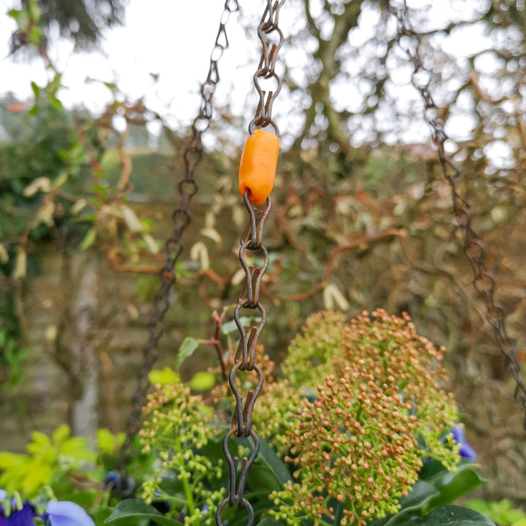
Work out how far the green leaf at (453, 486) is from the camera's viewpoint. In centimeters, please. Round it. 23 cm
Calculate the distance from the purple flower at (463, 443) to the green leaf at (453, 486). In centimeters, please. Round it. 7 cm
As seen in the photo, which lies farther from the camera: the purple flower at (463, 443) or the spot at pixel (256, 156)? the purple flower at (463, 443)
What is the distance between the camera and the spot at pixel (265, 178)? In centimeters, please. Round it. 19 cm
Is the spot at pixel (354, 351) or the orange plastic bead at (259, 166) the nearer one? the orange plastic bead at (259, 166)
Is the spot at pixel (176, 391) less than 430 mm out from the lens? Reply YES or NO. YES
